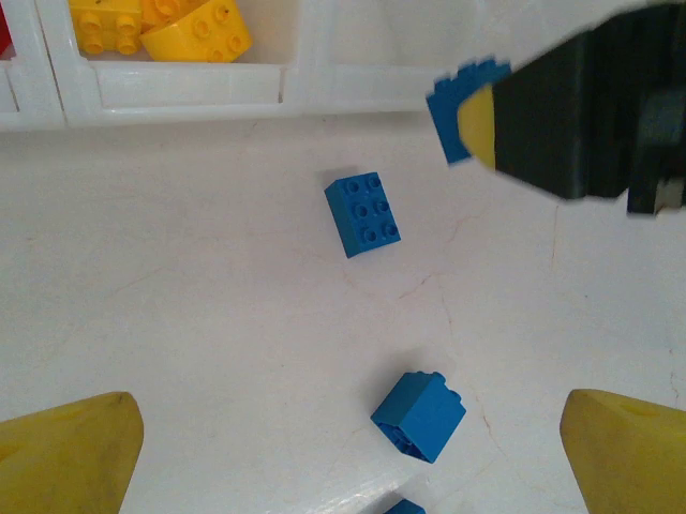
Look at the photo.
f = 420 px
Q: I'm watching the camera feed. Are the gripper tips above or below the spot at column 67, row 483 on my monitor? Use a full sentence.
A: In the image, the gripper tips are above the spot at column 67, row 483.
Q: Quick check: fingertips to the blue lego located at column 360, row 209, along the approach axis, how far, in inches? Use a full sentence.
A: Projected onto the approach axis, the distance from the fingertips to the blue lego located at column 360, row 209 comes to 7.1 in.
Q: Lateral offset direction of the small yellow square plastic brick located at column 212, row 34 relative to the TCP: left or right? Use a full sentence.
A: To center on the small yellow square plastic brick located at column 212, row 34, the arm must translate left.
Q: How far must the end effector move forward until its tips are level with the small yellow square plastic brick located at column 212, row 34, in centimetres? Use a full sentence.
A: Along where the gripper points, the separation between its tips and the small yellow square plastic brick located at column 212, row 34 is 19.0 cm.
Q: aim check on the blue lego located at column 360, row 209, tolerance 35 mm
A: Yep.
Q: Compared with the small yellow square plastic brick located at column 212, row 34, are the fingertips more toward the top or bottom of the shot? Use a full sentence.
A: The fingertips are nearer the bottom of the shot than the small yellow square plastic brick located at column 212, row 34.
